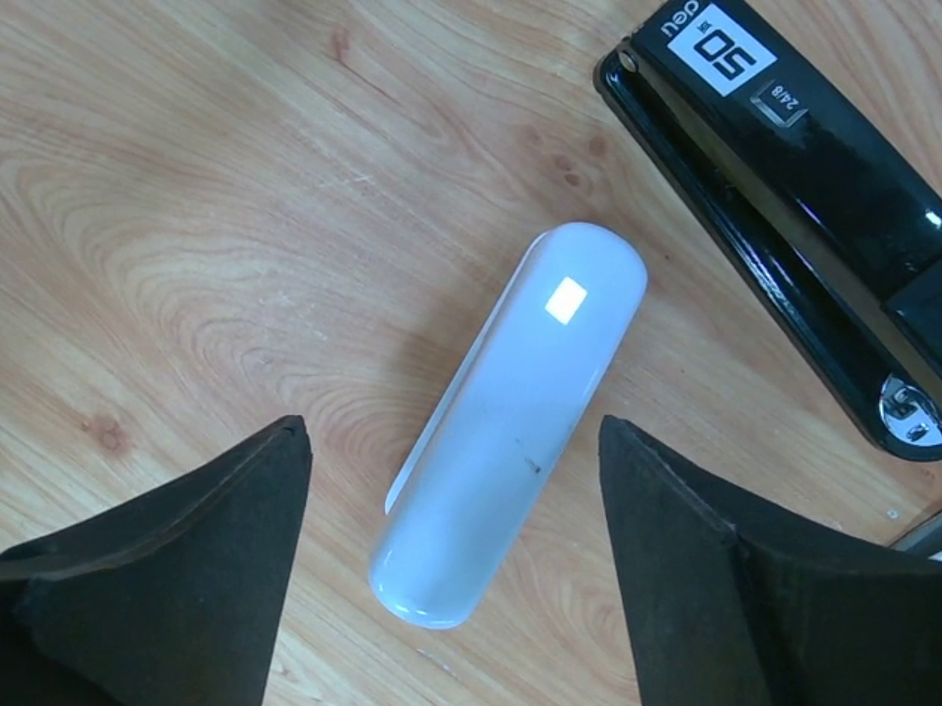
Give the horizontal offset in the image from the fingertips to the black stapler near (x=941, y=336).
Right 104 millimetres.
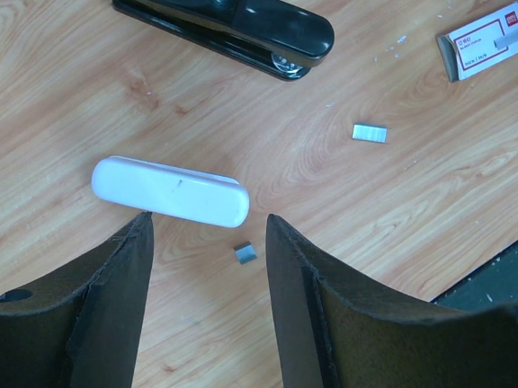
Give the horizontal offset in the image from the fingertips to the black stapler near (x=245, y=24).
Right 22 millimetres.
